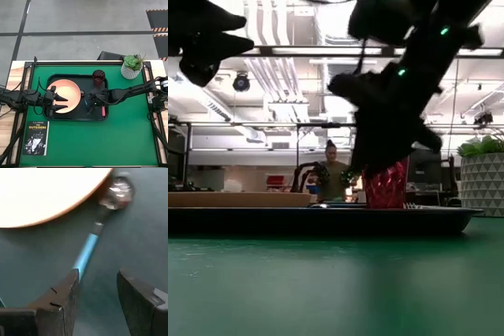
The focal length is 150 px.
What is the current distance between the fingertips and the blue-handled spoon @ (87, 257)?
About 5.5 cm.

